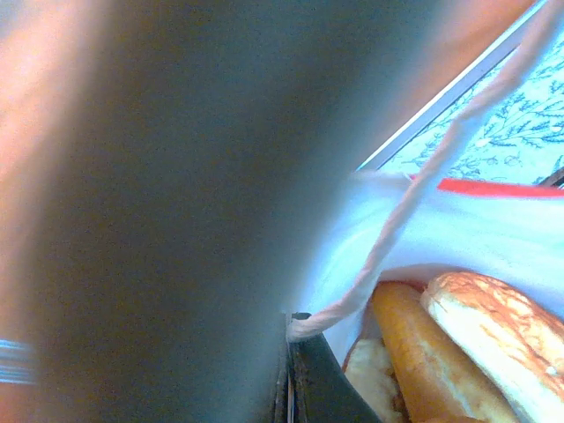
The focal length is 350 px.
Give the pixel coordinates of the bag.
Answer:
(476, 229)

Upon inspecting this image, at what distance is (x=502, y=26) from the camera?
420 mm

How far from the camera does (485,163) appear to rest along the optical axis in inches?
14.29

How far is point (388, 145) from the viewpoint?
0.453 meters

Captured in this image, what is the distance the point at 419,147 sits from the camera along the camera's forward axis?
427 millimetres

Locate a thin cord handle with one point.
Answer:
[414, 203]

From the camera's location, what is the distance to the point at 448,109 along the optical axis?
0.421m

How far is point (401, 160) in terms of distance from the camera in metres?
0.437

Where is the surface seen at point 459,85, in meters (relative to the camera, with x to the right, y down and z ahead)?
(0.222, -0.157, 0.427)

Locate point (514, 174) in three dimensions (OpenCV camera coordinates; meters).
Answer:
(0.231, -0.037, 0.340)

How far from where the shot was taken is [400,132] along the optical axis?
1.455 feet

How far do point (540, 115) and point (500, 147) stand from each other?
4.7cm

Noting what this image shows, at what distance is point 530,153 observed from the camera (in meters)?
0.338
